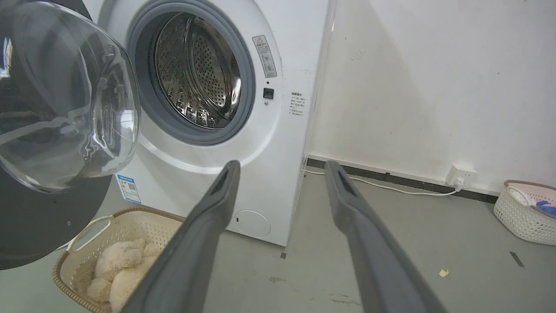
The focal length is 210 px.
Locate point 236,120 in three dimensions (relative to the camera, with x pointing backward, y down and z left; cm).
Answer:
(-50.3, -8.0, 9.5)

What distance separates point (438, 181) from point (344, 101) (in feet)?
1.891

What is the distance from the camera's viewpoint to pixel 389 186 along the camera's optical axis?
3.318 ft

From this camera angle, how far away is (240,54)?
1.423 ft

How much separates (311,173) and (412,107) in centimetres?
52.1

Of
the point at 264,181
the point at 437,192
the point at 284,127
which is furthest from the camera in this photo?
the point at 437,192

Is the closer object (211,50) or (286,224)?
(286,224)

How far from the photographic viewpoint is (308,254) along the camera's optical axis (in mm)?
669

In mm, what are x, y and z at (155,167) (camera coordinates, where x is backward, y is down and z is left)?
(-632, 41, 363)

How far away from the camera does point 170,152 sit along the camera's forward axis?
61.2 centimetres

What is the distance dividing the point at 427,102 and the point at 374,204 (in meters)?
0.465

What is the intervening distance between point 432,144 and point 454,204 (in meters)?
0.291

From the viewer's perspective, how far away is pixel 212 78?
0.836m

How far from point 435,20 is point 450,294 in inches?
34.73

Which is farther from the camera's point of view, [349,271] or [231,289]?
[349,271]

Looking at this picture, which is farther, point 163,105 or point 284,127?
point 163,105

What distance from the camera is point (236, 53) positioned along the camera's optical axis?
0.434 m

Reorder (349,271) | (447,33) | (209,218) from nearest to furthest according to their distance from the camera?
(209,218) → (349,271) → (447,33)

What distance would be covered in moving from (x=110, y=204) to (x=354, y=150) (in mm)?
1029

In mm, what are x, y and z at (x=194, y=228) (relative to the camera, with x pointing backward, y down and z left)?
(-72, 26, 28)

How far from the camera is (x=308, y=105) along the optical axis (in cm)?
43.0

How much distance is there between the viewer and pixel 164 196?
68.4 centimetres

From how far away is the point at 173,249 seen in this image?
0.212 ft
